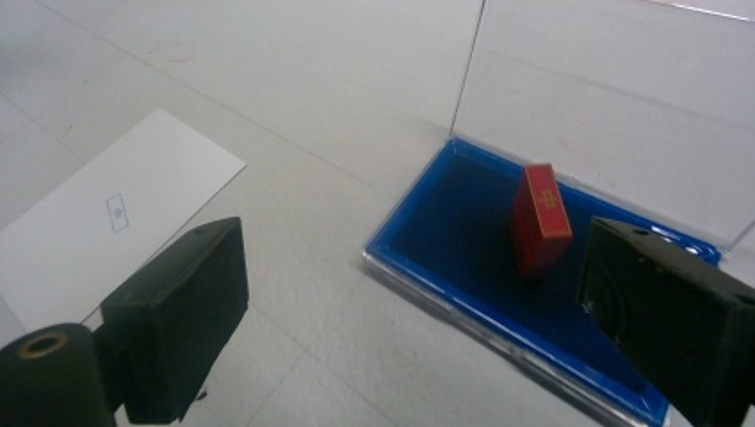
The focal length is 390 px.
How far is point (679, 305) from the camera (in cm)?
6.8
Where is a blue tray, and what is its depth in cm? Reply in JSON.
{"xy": [497, 267], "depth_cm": 17.5}
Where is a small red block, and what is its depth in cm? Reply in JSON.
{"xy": [540, 219], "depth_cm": 14.1}
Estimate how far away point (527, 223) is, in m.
0.154
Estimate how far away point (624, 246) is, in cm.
8.1
